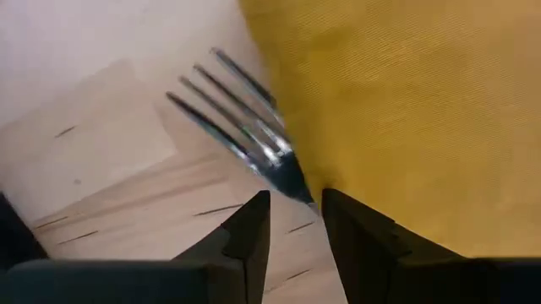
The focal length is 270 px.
How do the spot at pixel x=281, y=216 and the spot at pixel x=479, y=17 compare, which is closer to the camera? Answer: spot at pixel x=479, y=17
I want to know how far the napkin near x=406, y=110 is from the camera. Answer in centimetres. Number only. Answer: 9.9
How far does the fork near x=245, y=134 lie from the point of view of this shot? Answer in centimetres. Number only. Answer: 11.3
Checking: how far is the spot at pixel x=96, y=123 from the napkin near x=406, y=110? Answer in centimetres. Number only. Answer: 12.6
How far does the spot at pixel x=320, y=225 lie from the point of view of this shot? Answer in centimetres. Number only. Answer: 12.2
The spot at pixel x=231, y=191 is less than 9.6 cm from camera, true? Answer: no
Camera distance of the spot at pixel x=491, y=222? Answer in centimetres. Number only. Answer: 11.0
Say the depth of the spot at pixel x=96, y=123. Answer in centimetres. Number only. Answer: 11.8
